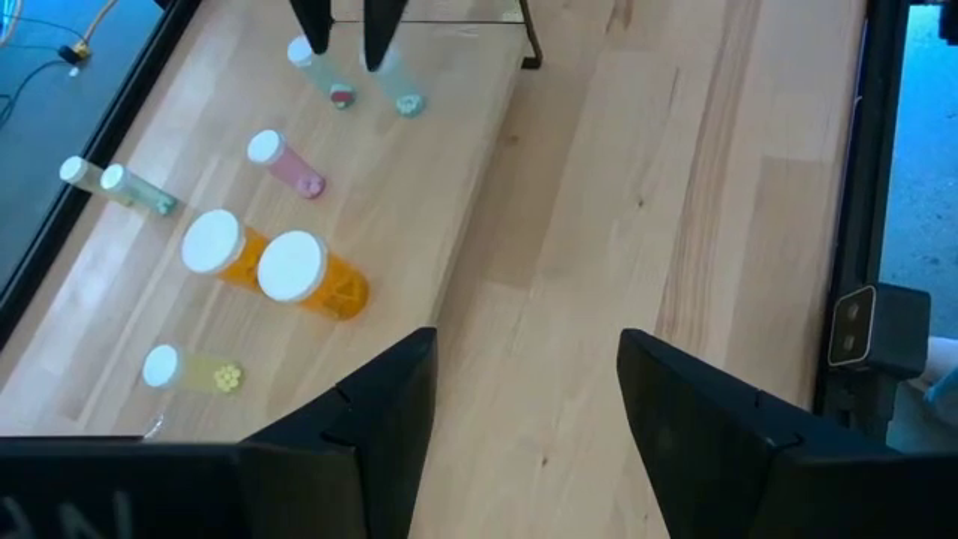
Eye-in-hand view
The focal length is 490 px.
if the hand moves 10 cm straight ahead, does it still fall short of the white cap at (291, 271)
yep
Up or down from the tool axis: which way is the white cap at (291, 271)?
The gripper should go down.
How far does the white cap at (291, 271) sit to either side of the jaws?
Estimate: 12.8 cm to the left.
